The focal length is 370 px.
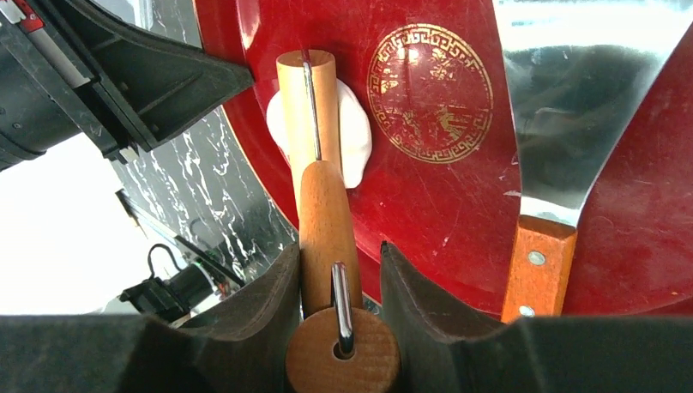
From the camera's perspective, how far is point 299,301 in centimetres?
12.3

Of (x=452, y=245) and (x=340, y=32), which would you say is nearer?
(x=340, y=32)

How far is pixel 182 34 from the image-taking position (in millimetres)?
302

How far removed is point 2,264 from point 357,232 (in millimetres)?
729

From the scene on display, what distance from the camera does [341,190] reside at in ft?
0.544

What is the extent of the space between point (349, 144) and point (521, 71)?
0.101 meters

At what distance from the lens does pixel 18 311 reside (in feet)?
2.302

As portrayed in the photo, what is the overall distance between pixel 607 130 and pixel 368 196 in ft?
0.486

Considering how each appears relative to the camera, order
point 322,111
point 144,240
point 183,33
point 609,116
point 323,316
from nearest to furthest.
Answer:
point 323,316 → point 609,116 → point 322,111 → point 183,33 → point 144,240

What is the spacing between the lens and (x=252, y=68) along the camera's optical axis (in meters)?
0.257

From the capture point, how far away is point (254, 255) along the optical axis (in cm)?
46.0

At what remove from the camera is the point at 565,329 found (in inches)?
1.30

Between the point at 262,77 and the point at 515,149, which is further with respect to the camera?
the point at 262,77

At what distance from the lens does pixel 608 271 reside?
0.167 metres

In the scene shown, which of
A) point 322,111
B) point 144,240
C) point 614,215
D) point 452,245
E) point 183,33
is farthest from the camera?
point 144,240

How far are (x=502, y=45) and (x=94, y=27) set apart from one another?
203mm

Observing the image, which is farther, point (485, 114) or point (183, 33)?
point (183, 33)

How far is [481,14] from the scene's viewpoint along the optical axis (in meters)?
0.145

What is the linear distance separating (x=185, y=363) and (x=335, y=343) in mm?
53

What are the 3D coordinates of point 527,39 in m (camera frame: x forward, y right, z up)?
(0.131, 0.065, 0.056)

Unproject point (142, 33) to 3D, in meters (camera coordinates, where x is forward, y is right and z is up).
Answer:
(0.216, -0.118, 0.094)

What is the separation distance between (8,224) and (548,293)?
0.827 metres

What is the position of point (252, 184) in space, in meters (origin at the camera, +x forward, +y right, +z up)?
(0.361, -0.091, 0.012)
